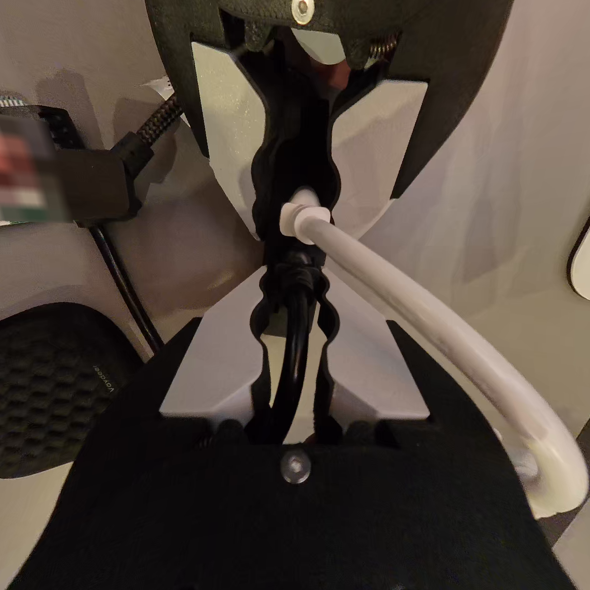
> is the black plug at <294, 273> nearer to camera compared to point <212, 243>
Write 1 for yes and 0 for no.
1
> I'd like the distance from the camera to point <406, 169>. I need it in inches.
approximately 3.6 inches
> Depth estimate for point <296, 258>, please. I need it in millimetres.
approximately 126 millimetres
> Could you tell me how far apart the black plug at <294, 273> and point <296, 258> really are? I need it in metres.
approximately 0.013 metres
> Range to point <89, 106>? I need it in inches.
approximately 5.9 inches
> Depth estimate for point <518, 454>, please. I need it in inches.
approximately 8.7 inches
